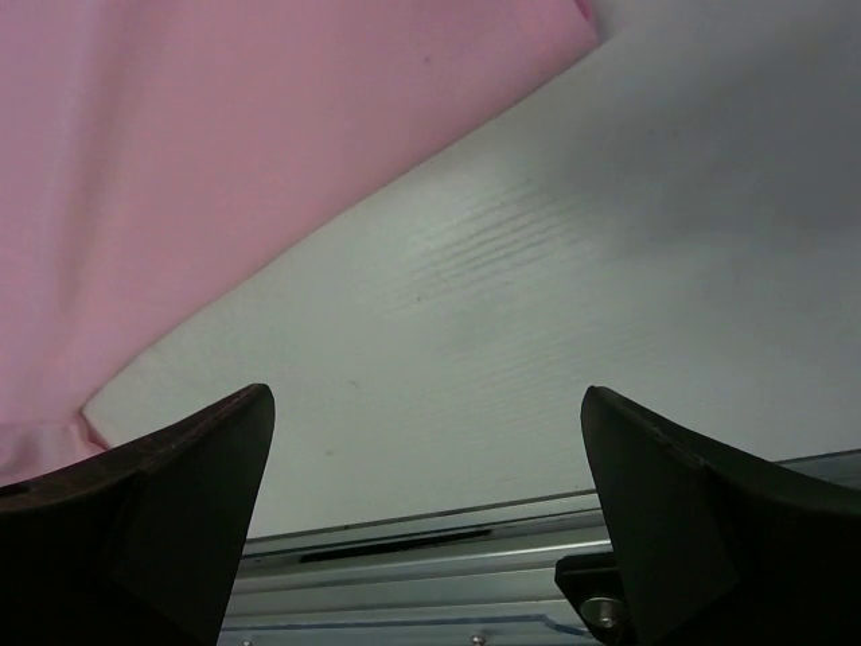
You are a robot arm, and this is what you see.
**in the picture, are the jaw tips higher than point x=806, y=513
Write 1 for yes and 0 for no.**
1.

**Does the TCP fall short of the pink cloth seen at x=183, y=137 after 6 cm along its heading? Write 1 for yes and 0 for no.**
1

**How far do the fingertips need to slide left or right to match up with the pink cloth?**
Close to 9.4 cm to the left.

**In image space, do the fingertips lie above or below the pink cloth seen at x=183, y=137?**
The fingertips appear below the pink cloth seen at x=183, y=137 in the photo.

